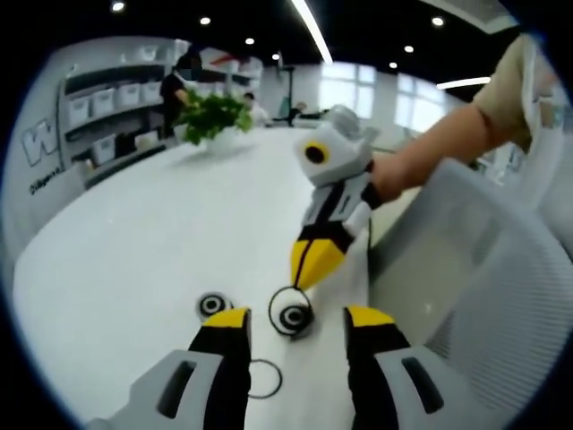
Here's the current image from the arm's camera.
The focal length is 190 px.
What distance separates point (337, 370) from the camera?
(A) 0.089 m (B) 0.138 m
(B) 0.138 m
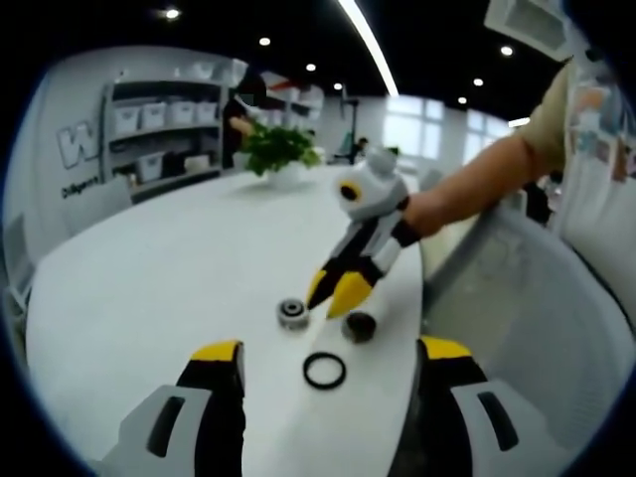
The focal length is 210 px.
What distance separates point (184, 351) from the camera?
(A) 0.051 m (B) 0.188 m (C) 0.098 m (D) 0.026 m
(B) 0.188 m
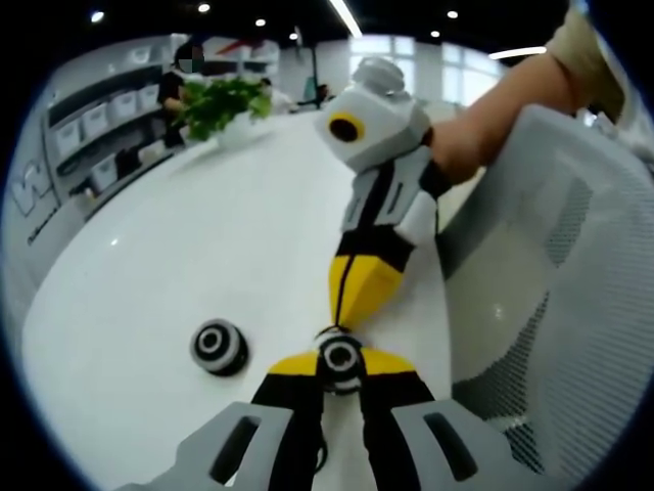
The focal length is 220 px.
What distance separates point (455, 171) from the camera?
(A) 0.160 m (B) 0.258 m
(A) 0.160 m
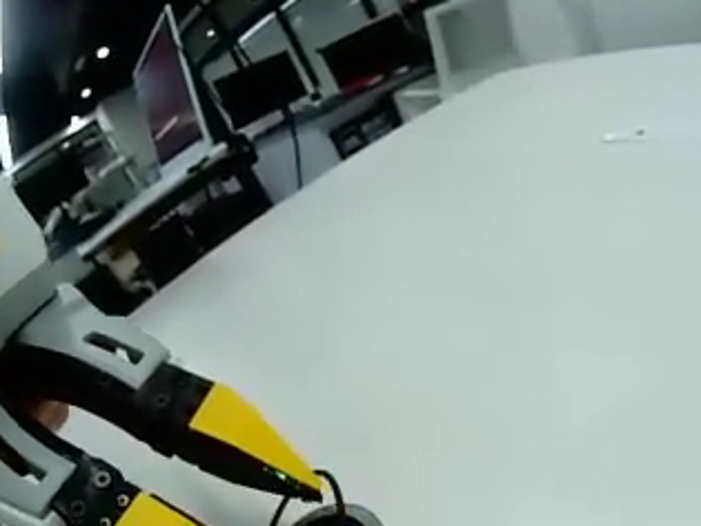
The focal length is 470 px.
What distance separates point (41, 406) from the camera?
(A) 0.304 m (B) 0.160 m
(B) 0.160 m
